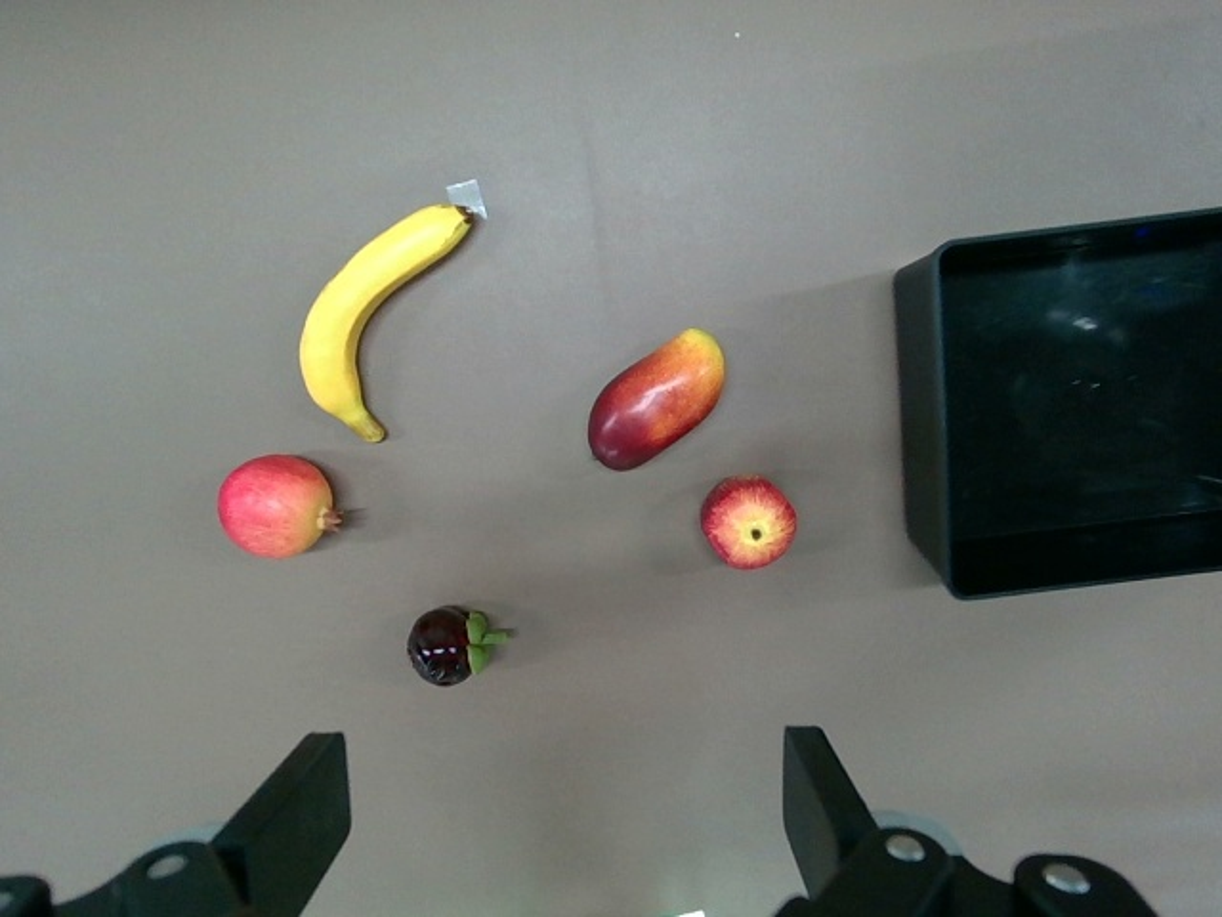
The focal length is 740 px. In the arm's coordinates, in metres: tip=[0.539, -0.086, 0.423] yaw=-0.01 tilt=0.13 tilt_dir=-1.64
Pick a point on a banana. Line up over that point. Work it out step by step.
Banana: pixel (430, 234)
Going straight down, the gripper lands at: (606, 440)
Error right in the image ≈ -0.120 m
Error up in the image ≈ 0.147 m
Image right, in the arm's axes = (cos(yaw), sin(yaw)) = (cos(-0.01), sin(-0.01)) = (1.000, -0.010)
Image up, in the arm's axes = (-sin(yaw), cos(yaw)) = (0.010, 1.000)
Move = error right · image right + error up · image up = -0.120 · (1.000, -0.010) + 0.147 · (0.010, 1.000) = (-0.119, 0.148) m
Goal = tip + move = (0.539, -0.086) + (-0.119, 0.148) = (0.420, 0.062) m
Length of the move = √((-0.119)² + 0.148²) = 0.190 m
Already lined up (within 0.02 m)? 0.190 ≥ 0.02, so no
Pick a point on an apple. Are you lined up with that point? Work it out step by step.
Apple: pixel (749, 520)
Going straight down, the gripper lands at: (606, 440)
Error right in the image ≈ 0.103 m
Error up in the image ≈ -0.059 m
Image right, in the arm's axes = (cos(yaw), sin(yaw)) = (cos(-0.01), sin(-0.01)) = (1.000, -0.010)
Image up, in the arm's axes = (-sin(yaw), cos(yaw)) = (0.010, 1.000)
Move = error right · image right + error up · image up = 0.103 · (1.000, -0.010) + (-0.059) · (0.010, 1.000) = (0.102, -0.060) m
Goal = tip + move = (0.539, -0.086) + (0.102, -0.060) = (0.641, -0.146) m
Length of the move = √(0.102² + (-0.060)²) = 0.118 m
Lined up (within 0.02 m)? 0.118 ≥ 0.02, so no
